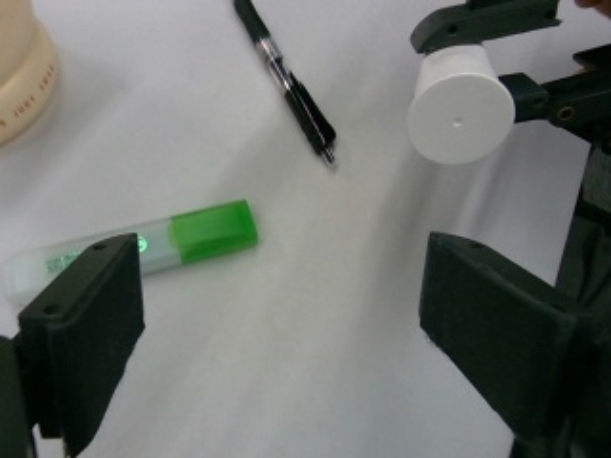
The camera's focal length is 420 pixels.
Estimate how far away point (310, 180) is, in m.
0.232
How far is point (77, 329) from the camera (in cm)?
6.8
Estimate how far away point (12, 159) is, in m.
0.226
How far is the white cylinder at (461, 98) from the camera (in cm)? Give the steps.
Physical size ≈ 4.2 cm
Edges: (461, 46), (461, 163)
Size in pixels = 163 - 46 = 117 px
Depth = focal length · physical size / size in pixels = 420 · 4.2 / 117 = 15.1 cm
